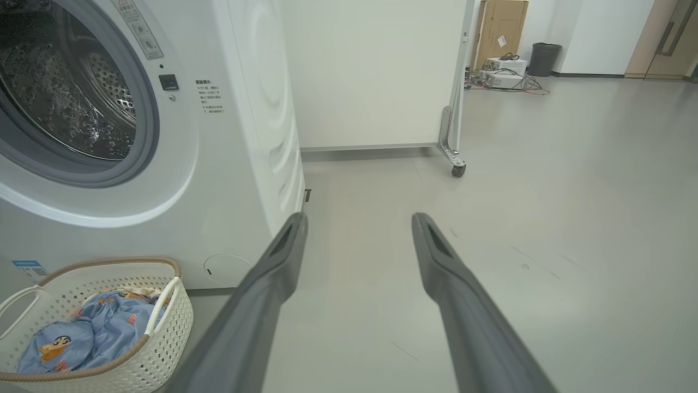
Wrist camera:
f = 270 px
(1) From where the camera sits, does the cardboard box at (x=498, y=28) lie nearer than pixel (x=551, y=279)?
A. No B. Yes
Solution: A.
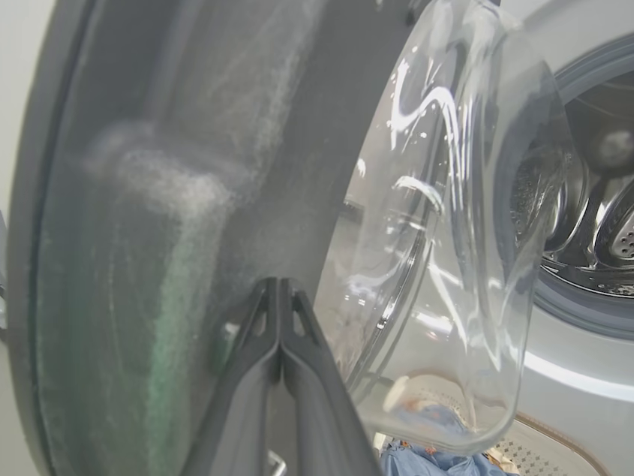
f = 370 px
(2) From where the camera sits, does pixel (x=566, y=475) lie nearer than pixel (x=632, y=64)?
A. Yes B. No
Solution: B.
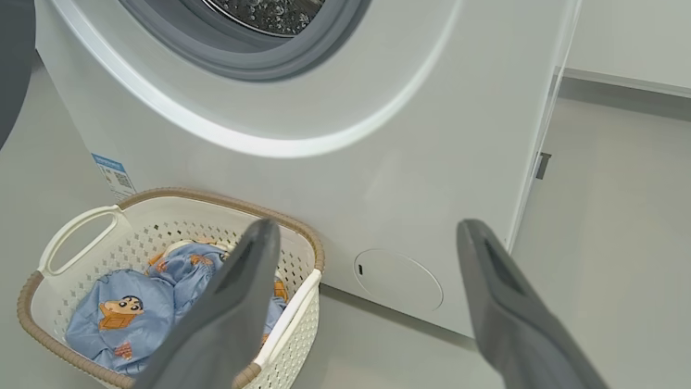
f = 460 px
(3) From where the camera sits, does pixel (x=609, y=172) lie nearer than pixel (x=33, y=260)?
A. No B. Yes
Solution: A.
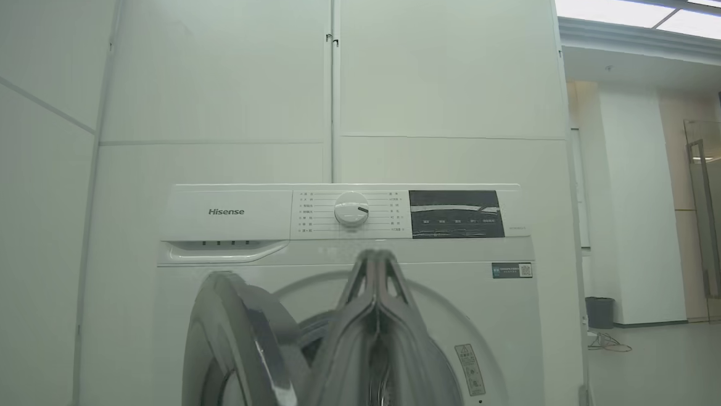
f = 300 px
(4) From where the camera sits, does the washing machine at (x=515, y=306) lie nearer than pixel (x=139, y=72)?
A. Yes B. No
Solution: A.
